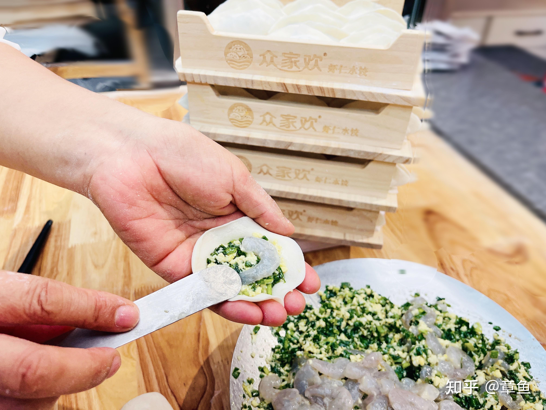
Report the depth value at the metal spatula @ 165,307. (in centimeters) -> 31cm
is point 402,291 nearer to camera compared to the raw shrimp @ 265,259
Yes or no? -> no
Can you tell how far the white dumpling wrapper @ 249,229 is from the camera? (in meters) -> 0.40m
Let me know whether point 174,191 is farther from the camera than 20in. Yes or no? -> no
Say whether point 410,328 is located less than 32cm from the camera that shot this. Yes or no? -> no
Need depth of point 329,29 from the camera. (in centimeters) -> 43cm
